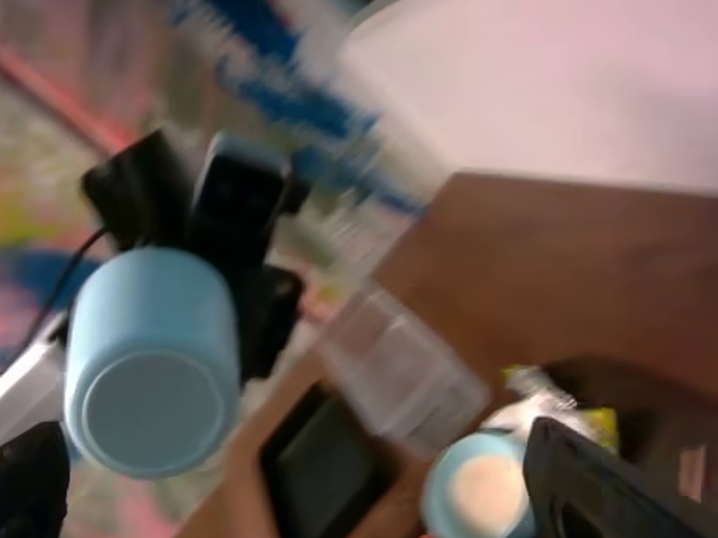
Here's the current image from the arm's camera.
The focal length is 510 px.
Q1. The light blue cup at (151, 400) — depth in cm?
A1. It's about 16.7cm away.

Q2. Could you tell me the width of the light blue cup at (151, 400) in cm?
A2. I'd put it at 6.0cm.

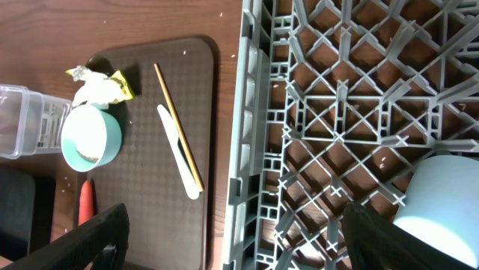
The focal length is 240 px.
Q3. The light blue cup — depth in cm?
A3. It's about 45.9cm away.

